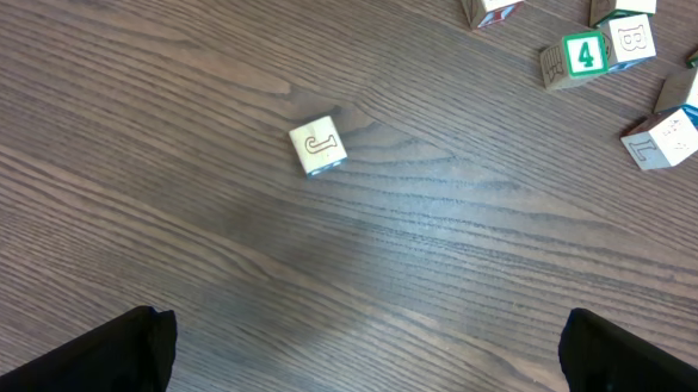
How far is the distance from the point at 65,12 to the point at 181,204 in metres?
0.17

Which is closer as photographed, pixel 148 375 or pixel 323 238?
pixel 148 375

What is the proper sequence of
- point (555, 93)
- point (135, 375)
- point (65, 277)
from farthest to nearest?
1. point (555, 93)
2. point (65, 277)
3. point (135, 375)

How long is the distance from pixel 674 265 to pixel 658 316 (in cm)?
4.2

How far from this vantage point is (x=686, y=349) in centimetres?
29.2

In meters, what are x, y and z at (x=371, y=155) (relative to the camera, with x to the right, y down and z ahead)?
(0.017, -0.030, 0.287)

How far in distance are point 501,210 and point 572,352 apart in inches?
8.38

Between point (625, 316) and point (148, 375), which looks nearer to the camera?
point (148, 375)

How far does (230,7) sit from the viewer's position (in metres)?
0.29

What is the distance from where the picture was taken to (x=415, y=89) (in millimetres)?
291

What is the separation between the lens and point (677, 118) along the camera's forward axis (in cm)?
26.6

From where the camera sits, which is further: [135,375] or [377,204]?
[377,204]

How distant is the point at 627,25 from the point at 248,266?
318 mm

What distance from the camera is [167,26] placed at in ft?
0.93

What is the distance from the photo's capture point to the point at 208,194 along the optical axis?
28.1 centimetres

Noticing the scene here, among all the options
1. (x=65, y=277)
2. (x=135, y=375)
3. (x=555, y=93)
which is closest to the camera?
(x=135, y=375)

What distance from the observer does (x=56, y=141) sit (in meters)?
0.28

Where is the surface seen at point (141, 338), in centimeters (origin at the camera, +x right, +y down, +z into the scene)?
(-4.5, 3.1, 8.4)

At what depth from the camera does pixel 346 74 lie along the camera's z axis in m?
0.29

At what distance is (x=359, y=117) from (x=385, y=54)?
53 millimetres

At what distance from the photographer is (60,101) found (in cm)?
27.9

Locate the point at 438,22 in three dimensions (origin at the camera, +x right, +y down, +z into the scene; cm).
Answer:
(6.9, -13.3, 29.4)

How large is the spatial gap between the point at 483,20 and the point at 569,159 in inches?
4.86
